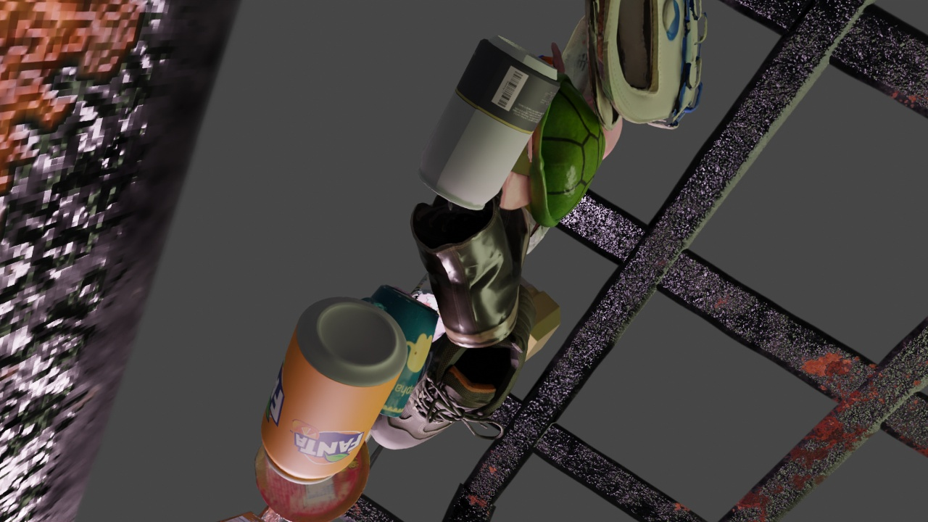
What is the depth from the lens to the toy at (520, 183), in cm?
63.1
